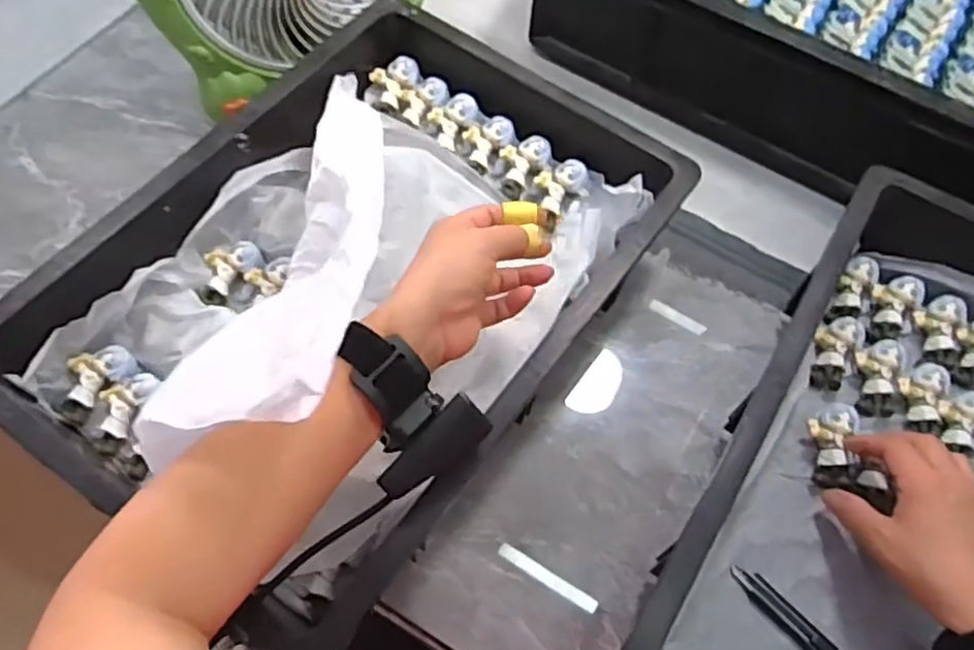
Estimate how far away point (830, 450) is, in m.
0.48
